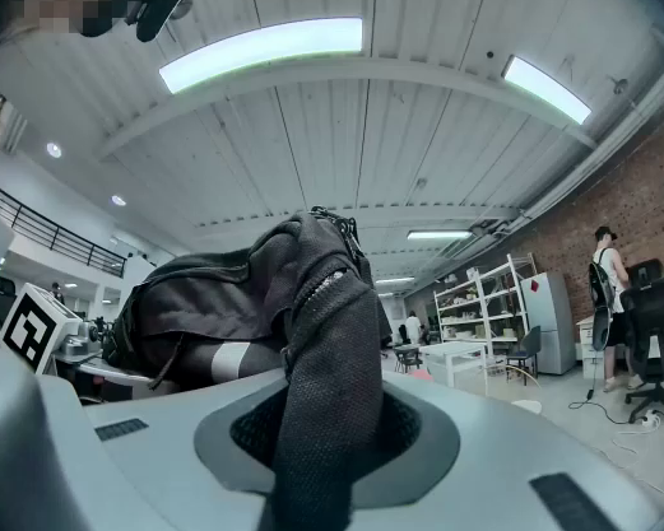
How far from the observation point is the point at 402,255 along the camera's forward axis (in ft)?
15.628

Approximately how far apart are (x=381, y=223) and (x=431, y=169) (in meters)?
1.069

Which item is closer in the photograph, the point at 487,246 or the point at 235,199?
the point at 235,199

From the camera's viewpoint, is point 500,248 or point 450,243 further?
point 450,243

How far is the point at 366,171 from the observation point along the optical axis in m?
2.178

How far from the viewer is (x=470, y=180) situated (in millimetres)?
2255

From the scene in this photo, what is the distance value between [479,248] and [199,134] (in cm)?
539.3

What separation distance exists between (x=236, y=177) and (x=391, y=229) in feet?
8.998

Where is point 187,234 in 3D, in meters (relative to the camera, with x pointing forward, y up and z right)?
(2.912, 0.557, -2.519)

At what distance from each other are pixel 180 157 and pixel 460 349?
3819 mm

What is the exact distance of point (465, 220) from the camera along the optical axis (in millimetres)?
3226

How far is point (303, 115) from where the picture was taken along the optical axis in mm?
1465

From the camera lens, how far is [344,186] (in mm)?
2415

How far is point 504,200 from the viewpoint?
8.590 ft

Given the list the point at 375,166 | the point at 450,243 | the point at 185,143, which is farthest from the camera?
the point at 450,243

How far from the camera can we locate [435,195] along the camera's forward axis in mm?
2612

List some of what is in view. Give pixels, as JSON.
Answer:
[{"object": "pack", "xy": [212, 303]}]

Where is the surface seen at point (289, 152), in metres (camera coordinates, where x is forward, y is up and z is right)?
(1.846, 1.192, -0.439)
